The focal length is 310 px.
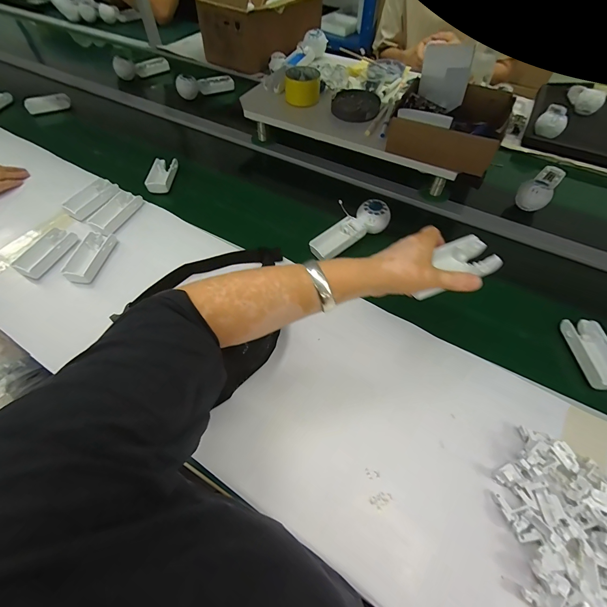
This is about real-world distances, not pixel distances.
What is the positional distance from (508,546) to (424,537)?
0.09 metres

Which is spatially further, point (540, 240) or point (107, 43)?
point (107, 43)

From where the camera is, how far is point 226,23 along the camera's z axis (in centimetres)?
106.1

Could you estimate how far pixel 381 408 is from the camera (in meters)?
0.46

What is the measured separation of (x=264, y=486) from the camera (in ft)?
1.36

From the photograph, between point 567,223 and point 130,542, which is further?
point 567,223

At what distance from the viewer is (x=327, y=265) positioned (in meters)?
0.33

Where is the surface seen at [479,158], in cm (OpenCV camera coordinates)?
(33.2, -27.4, 59.0)

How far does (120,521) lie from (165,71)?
58.60 inches

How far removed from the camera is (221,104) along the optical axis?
1.09 meters

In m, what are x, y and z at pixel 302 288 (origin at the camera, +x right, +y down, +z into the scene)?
(-0.001, -0.015, 0.317)

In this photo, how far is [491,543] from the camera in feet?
1.17

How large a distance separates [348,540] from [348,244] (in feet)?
1.50

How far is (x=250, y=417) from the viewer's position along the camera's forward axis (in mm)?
442

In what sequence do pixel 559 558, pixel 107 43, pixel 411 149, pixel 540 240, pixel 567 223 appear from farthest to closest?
pixel 107 43, pixel 540 240, pixel 567 223, pixel 411 149, pixel 559 558

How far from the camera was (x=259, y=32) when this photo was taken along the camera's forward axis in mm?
1043

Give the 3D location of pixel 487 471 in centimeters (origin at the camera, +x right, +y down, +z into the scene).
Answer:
(22.9, 20.9, 38.9)

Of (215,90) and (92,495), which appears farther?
(215,90)

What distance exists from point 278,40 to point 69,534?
137.2 cm

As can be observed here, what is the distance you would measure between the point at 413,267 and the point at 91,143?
4.356 feet

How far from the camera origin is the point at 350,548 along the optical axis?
0.37 metres

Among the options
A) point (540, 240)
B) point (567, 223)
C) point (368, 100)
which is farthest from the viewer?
point (540, 240)

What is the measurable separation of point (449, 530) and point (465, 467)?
2.91 inches
